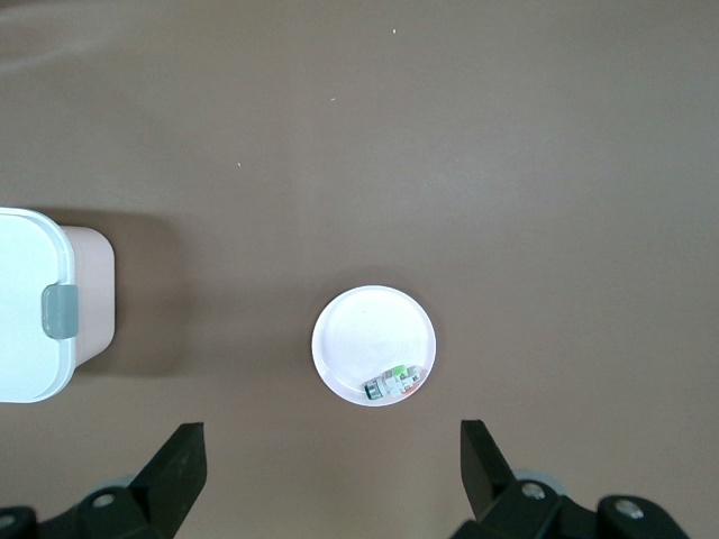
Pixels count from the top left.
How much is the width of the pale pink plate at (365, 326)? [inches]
~7.3 inches
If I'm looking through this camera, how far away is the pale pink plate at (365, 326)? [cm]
~65.8 centimeters
